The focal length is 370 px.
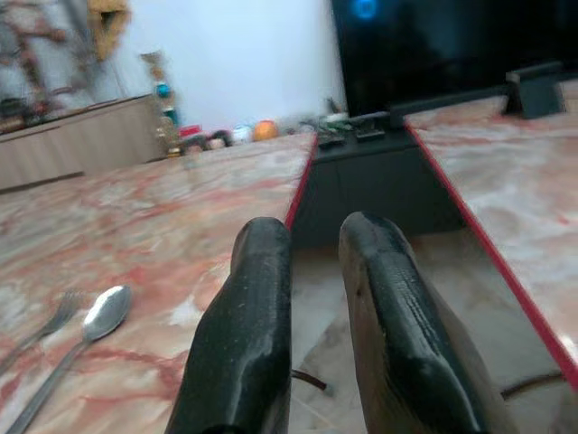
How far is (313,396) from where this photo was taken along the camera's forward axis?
108.4 cm

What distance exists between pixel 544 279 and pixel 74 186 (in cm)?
92.3

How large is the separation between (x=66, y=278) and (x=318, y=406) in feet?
2.793

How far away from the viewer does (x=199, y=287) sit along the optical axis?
13.35 inches

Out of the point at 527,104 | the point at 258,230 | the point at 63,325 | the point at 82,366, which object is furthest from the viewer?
the point at 527,104

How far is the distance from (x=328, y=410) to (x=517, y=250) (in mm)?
901

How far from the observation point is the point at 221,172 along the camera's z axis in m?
0.715

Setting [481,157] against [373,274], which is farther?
[481,157]

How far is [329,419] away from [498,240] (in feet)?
2.869

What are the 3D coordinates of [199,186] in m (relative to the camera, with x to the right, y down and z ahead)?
(-0.167, -0.060, 0.658)

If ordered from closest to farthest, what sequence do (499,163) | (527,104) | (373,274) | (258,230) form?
(373,274), (258,230), (499,163), (527,104)

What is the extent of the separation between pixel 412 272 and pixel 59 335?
341 millimetres

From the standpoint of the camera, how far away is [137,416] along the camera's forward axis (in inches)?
8.65

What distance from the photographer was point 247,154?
819mm

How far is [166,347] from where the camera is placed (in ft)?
0.892

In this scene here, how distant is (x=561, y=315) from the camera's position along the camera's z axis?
0.740ft

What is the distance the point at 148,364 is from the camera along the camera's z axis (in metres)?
0.259

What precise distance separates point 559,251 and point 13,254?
2.138 ft

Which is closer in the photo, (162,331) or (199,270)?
(162,331)

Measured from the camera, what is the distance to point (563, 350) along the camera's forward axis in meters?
0.207

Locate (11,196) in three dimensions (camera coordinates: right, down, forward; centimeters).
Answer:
(-69.0, -5.9, 89.5)

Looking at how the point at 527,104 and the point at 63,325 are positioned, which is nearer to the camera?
the point at 63,325

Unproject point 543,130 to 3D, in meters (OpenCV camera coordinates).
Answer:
(0.380, -0.137, 0.555)
